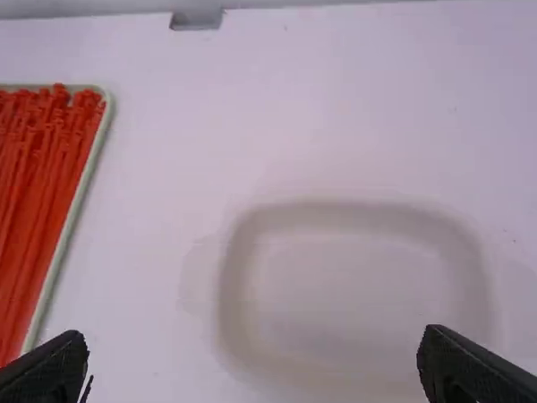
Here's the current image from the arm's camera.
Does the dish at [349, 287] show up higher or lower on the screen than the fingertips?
Higher
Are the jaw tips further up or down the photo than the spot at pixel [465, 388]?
Up
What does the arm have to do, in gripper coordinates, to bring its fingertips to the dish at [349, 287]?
Right: 7.6 cm / down: 9.6 cm / forward: 15.6 cm
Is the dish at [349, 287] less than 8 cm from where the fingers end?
No
